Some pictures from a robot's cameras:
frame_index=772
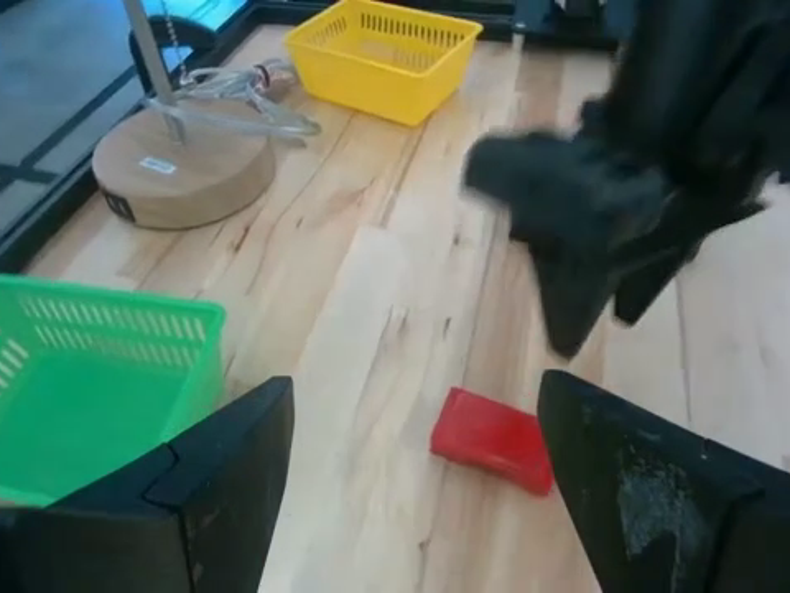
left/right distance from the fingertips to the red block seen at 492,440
1.9 inches right.
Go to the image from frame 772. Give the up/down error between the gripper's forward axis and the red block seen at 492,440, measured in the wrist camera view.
4.0 inches down.
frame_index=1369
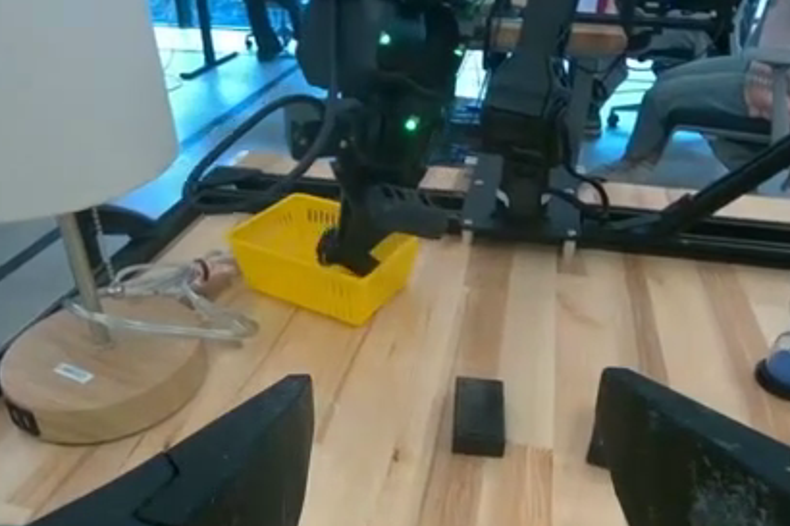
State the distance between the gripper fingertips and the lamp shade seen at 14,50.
12.1 inches.
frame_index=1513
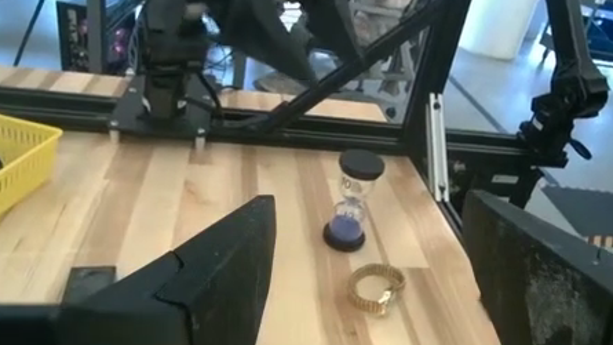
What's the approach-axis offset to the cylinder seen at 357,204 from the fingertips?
12.3 inches.
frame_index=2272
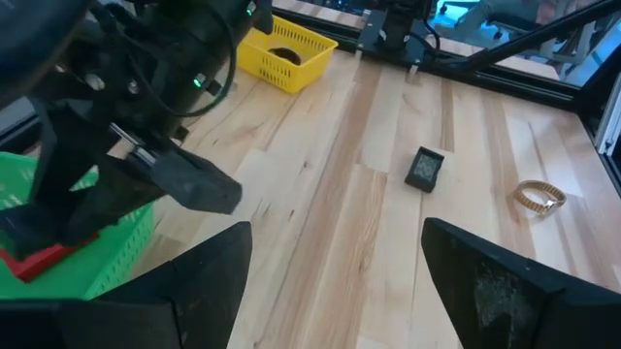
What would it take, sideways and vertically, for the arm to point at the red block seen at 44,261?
9.3 inches left, 3.9 inches down.
